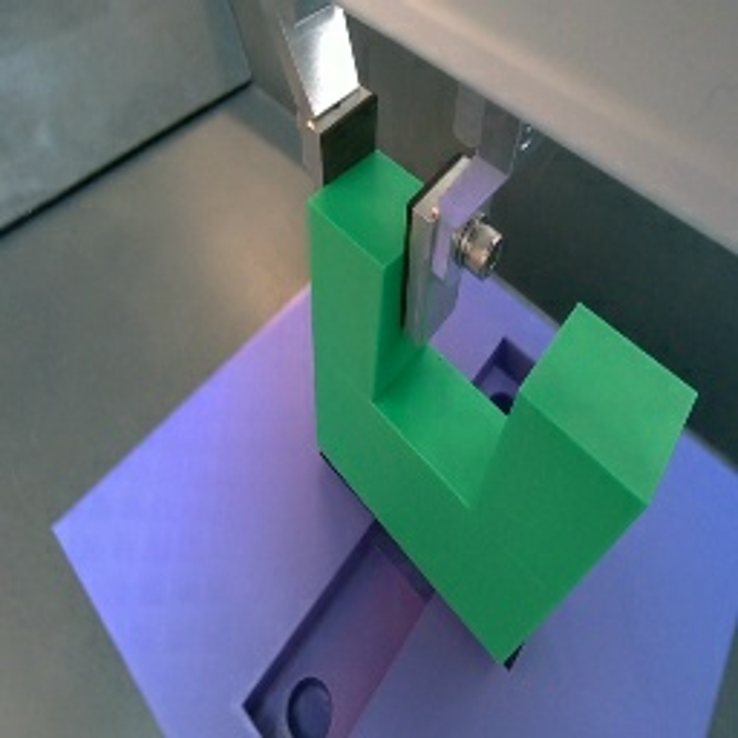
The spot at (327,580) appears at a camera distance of 186 mm.
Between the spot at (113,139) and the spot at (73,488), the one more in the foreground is the spot at (73,488).
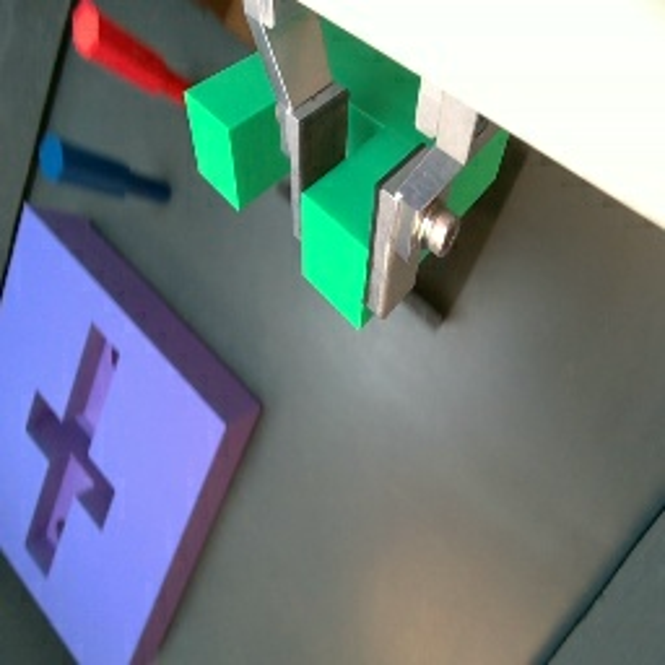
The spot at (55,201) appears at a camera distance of 398 mm.
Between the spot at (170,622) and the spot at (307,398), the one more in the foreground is the spot at (307,398).
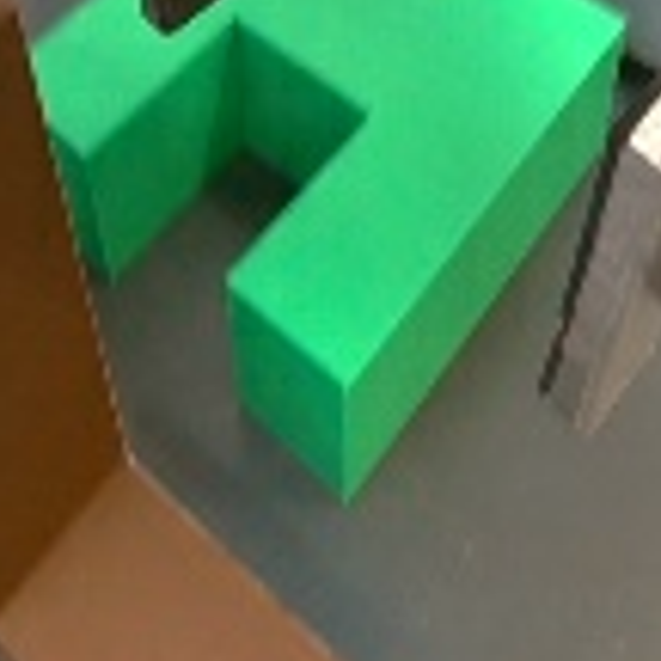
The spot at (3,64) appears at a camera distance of 108 mm.
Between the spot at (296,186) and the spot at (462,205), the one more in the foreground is the spot at (462,205).
